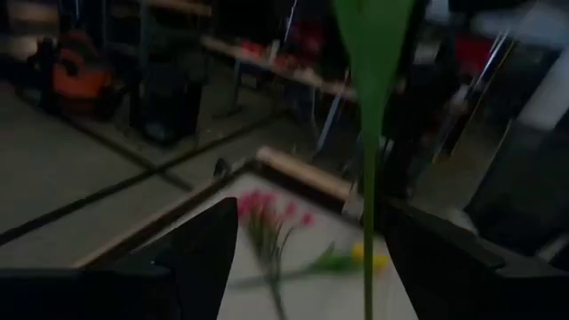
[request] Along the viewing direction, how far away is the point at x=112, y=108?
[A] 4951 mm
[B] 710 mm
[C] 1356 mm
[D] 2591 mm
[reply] [D] 2591 mm
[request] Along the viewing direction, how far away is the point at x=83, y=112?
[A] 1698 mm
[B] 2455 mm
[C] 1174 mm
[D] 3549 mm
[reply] [B] 2455 mm
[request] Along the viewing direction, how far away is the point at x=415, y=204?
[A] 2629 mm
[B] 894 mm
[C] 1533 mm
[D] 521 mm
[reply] [A] 2629 mm
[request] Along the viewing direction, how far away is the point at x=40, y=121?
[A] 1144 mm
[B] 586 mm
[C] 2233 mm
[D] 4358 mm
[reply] [C] 2233 mm
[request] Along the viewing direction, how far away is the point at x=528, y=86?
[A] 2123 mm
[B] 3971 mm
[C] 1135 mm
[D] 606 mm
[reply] [B] 3971 mm
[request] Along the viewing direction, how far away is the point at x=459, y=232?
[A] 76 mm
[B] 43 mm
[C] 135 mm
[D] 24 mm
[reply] [A] 76 mm
